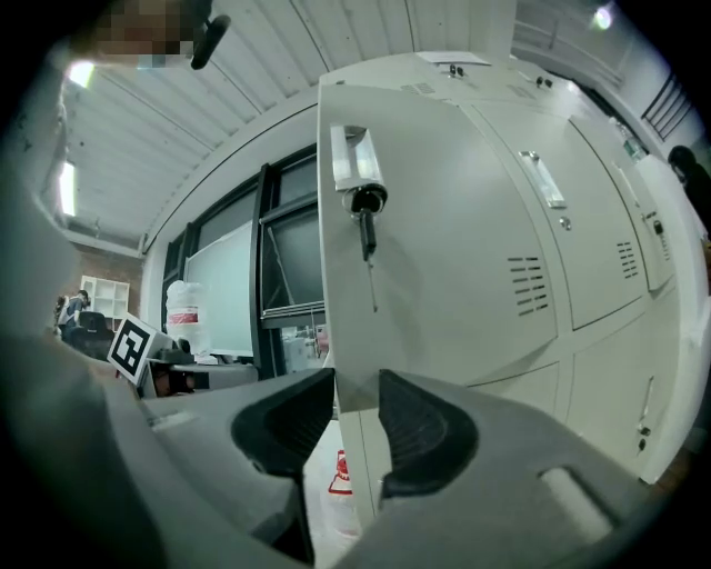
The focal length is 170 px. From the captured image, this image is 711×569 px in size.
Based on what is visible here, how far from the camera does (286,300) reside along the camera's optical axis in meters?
1.35

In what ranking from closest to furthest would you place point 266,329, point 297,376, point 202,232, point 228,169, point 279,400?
point 279,400, point 297,376, point 266,329, point 228,169, point 202,232

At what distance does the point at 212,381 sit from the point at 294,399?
0.498 feet

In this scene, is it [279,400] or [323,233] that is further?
[323,233]

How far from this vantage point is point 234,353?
1.29 metres

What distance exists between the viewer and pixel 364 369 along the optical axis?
11.3 centimetres

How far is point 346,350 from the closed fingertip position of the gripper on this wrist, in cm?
0.9

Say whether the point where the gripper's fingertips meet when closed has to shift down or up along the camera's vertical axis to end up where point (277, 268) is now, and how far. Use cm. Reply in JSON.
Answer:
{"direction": "up", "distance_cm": 19.1}

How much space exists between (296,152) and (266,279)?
4.154 ft

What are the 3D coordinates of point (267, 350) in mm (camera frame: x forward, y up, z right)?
(1139, -501, -673)

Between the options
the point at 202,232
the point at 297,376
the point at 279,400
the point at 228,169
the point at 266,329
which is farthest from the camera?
the point at 202,232

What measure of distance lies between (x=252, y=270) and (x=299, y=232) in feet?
1.55

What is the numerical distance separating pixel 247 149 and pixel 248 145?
0.05 m

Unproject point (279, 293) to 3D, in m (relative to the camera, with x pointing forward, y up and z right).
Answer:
(1.318, -0.077, -0.634)

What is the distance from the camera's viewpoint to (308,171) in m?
1.42

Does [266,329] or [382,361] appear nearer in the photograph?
[382,361]

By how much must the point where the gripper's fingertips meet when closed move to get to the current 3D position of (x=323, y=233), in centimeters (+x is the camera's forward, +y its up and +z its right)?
(1.3, 9.1, -1.7)

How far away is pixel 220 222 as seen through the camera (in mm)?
1672

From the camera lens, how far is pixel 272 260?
1.30m

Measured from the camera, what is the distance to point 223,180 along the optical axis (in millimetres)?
1441

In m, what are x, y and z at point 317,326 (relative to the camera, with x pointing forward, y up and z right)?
(1.003, -0.256, -0.239)

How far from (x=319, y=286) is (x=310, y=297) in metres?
0.11

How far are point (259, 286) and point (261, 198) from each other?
2.648 ft

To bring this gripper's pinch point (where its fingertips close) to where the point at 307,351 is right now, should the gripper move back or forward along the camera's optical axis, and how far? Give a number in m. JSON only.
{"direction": "forward", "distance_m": 1.230}

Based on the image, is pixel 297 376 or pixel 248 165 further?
pixel 248 165

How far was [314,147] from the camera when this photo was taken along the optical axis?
131.7 cm

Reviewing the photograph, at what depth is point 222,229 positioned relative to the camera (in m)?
1.62
